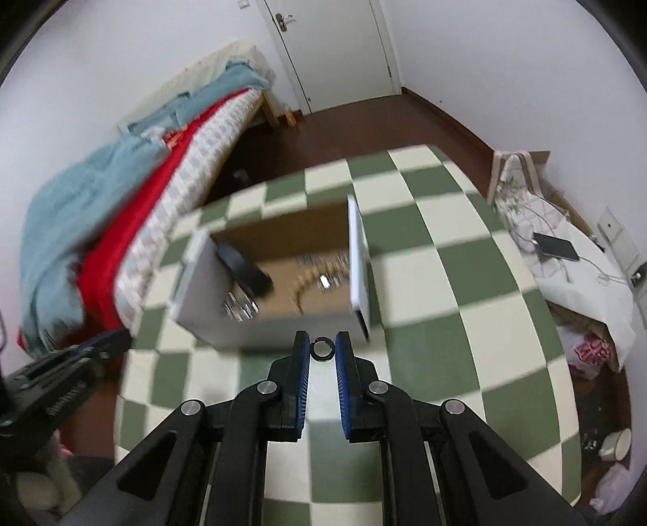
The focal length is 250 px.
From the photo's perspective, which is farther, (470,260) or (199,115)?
(199,115)

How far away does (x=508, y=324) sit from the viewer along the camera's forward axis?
18.3 centimetres

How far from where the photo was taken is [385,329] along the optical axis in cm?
22.2

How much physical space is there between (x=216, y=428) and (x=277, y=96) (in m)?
2.36

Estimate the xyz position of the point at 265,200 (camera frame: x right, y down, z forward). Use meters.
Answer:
(-0.097, -0.127, 0.405)

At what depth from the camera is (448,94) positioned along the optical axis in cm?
104.8

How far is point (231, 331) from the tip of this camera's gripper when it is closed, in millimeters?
119

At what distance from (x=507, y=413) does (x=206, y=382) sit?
30.1 centimetres

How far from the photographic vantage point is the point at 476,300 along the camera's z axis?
8.17 inches

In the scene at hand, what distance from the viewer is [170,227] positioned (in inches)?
20.52

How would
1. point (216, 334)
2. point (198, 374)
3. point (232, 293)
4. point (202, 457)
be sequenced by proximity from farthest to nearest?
point (232, 293) → point (198, 374) → point (216, 334) → point (202, 457)

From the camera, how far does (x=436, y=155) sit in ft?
1.17

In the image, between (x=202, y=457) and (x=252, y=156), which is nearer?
(x=202, y=457)

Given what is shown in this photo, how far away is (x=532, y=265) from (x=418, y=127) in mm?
1247

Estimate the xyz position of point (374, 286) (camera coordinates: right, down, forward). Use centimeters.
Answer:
(5.4, 1.1, 25.2)

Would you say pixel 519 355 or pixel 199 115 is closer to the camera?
pixel 519 355

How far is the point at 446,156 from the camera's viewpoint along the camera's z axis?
0.35 meters

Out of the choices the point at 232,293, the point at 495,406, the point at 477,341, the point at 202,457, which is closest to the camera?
the point at 202,457

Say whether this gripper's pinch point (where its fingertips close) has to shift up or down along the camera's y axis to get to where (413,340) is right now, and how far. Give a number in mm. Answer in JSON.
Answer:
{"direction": "down", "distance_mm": 22}

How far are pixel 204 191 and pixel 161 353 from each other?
55.5 centimetres

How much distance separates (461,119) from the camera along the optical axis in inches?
41.29

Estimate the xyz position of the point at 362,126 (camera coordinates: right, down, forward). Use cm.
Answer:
(27.9, -101.1, 147.2)

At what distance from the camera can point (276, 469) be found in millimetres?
170

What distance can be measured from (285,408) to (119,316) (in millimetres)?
510

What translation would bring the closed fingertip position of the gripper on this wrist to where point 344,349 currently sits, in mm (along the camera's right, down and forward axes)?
(8, -5, -27)

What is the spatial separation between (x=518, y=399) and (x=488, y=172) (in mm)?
1165

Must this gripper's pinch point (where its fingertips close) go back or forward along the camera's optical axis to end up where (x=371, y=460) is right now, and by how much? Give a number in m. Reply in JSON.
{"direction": "forward", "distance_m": 0.029}
